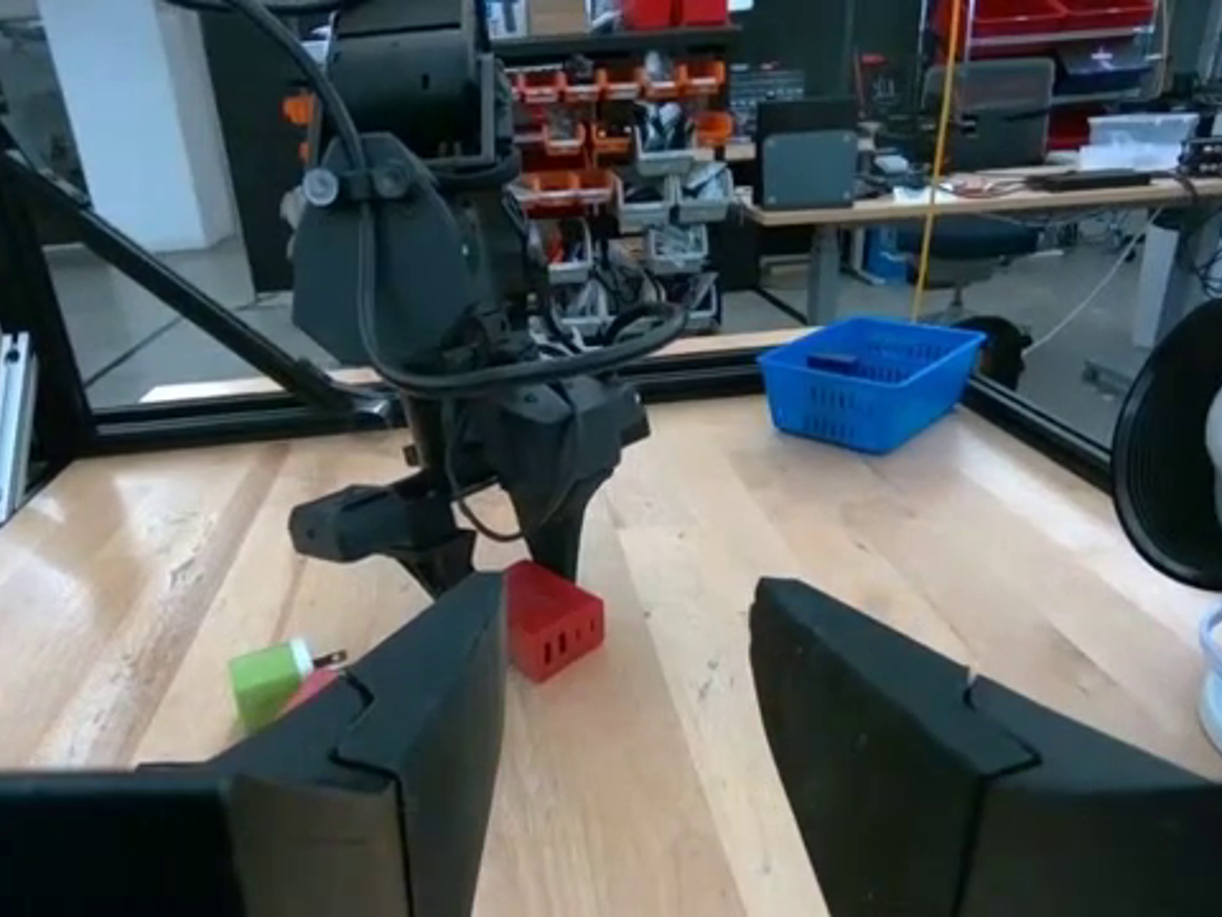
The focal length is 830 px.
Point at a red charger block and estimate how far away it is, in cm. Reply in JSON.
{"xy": [556, 612], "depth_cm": 38.1}
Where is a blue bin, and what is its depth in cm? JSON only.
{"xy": [866, 403], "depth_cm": 56.0}
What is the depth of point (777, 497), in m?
0.53
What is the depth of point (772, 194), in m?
2.15
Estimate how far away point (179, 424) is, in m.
0.69
